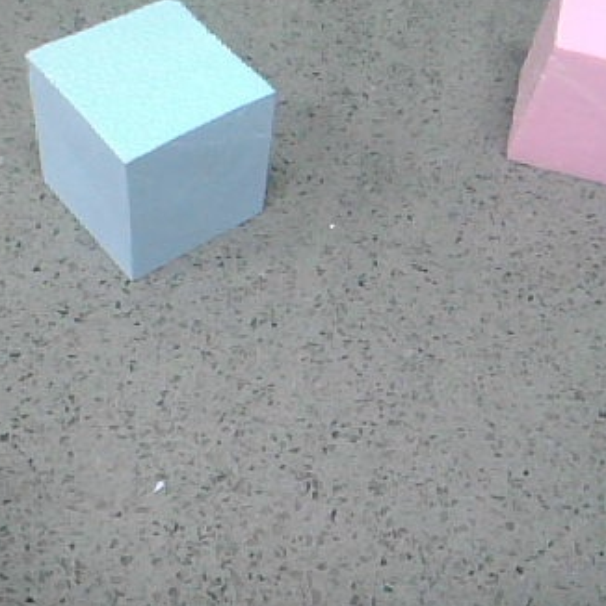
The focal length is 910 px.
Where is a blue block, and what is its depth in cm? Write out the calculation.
Position in the image: (155, 121)
Opposite edges: (100, 25), (213, 234)
Size in the image = sqrt((213 - 100)^2 + (234 - 25)^2) = 238 px
Real size: about 8.2 cm
Depth = focal length * real size / size in the image = 910 * 8.2 / 238 = 31.4 cm
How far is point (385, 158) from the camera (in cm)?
37.2
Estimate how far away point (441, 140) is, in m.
0.382
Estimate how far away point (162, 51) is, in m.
0.306
